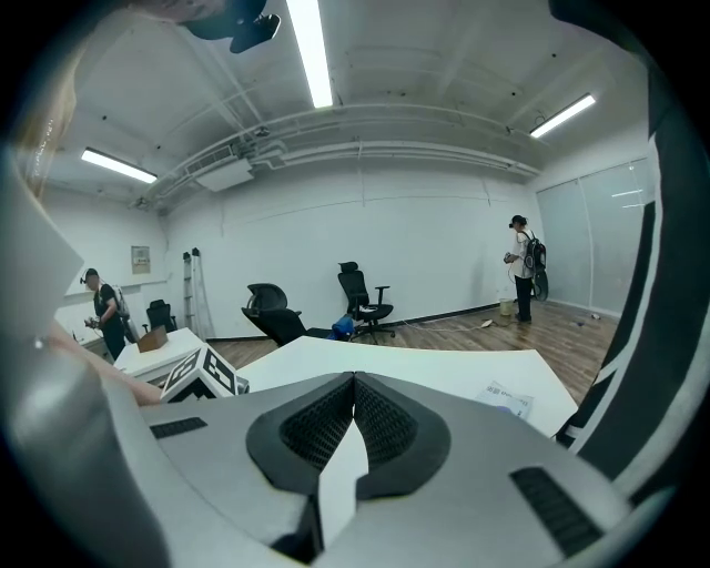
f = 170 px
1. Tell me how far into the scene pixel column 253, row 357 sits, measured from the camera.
It's about 2.06 m away.
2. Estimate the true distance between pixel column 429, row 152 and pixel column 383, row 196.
Looks like 1.03 m.
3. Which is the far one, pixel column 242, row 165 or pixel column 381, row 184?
My answer is pixel column 381, row 184.
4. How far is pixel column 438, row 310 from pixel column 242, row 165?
They're about 3.79 m apart.
